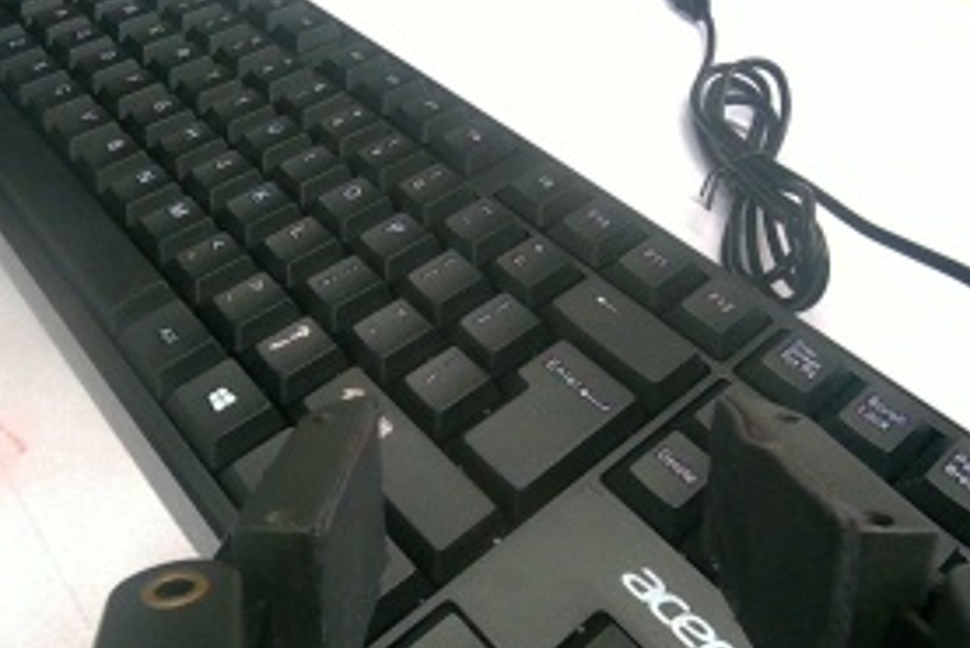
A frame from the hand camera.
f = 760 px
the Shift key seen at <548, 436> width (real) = 2 centimeters
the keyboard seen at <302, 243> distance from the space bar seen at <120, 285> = 4 centimeters
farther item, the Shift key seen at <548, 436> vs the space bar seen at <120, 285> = the space bar
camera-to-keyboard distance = 18 centimeters
